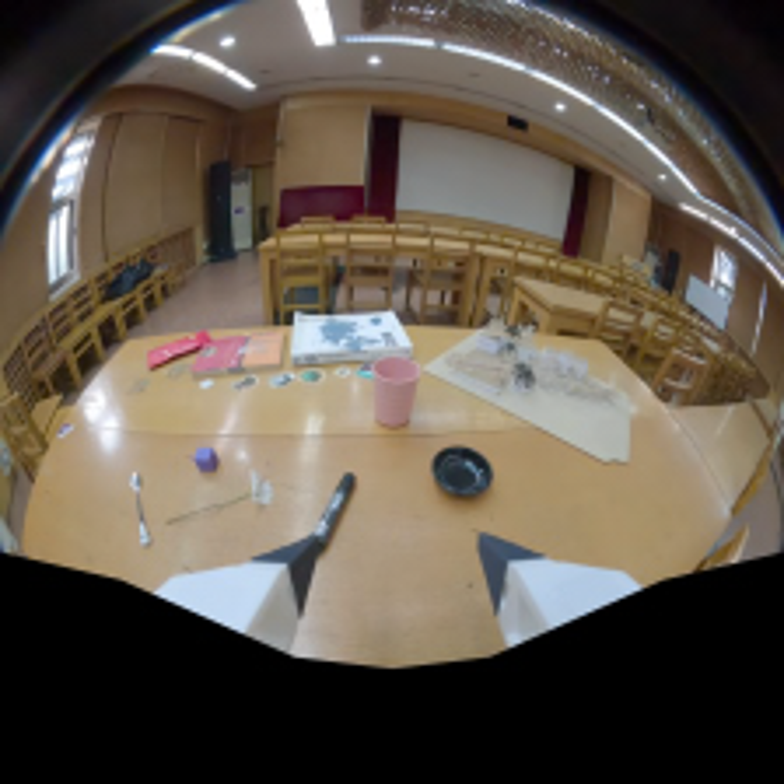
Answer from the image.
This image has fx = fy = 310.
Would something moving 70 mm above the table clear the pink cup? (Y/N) N
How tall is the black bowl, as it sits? ~23 mm
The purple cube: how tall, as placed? ~25 mm
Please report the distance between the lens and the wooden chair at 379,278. ~2429 mm
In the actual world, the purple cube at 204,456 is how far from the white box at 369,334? ~484 mm
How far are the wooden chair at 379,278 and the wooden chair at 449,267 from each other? ~633 mm
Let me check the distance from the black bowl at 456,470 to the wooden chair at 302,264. ~2161 mm
